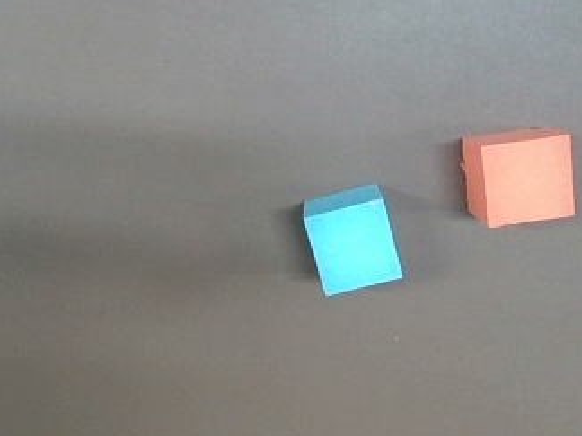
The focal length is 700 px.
Along the viewing direction, how far away is point column 500, row 198 in inches?
Maybe 18.7 inches.
Along the viewing direction, how far away is point column 482, row 6 in inches?
Maybe 19.9 inches.
Along the viewing direction, how far away is point column 54, row 320 in inches?
Maybe 22.6 inches.
Along the viewing direction, how far away is point column 61, row 13 in inches?
Maybe 20.4 inches.
Along the viewing direction, how far away is point column 123, row 300 in inches?
Maybe 22.3 inches.
